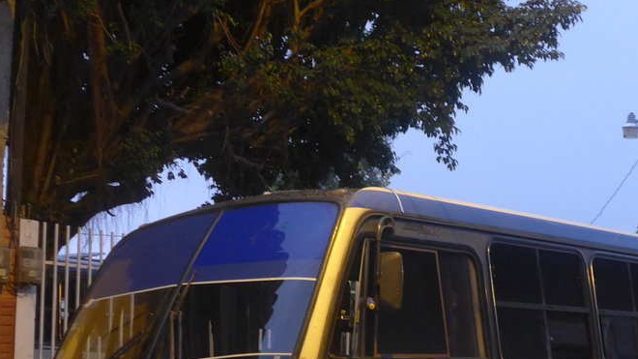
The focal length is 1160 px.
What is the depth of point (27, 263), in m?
9.828
